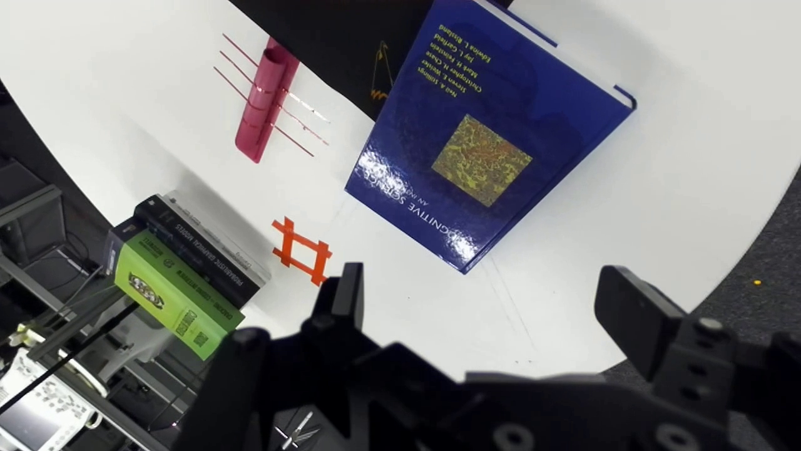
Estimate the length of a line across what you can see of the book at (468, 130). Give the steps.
True size ≈ 18.1 cm
Opposite edges: (396, 80), (552, 188)
Apparent size = √((552 - 396)² + (188 - 80)²) = 190 px
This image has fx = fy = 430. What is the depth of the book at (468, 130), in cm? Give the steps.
Depth = focal length · true size / apparent size = 430 · 18.1 / 190 = 41.0 cm
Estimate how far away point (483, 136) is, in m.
0.409
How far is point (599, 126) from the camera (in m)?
0.362
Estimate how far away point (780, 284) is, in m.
1.102
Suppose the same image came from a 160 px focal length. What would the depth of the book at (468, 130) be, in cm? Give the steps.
Depth = focal length · true size / apparent size = 160 · 18.1 / 190 = 15.2 cm
